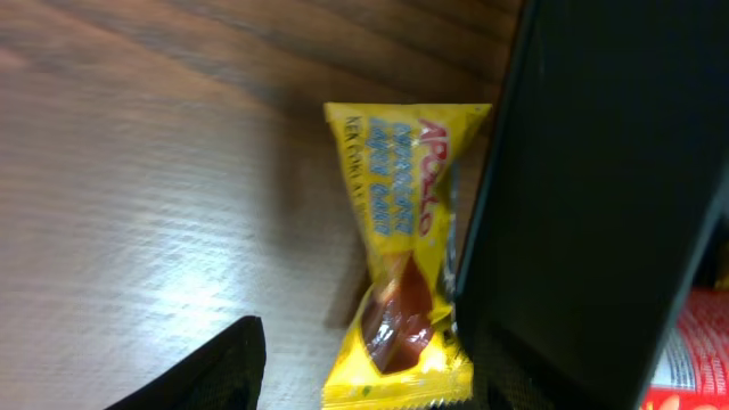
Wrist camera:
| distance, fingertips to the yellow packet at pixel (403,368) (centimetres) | 4.1 |
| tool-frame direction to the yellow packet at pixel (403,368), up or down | down |
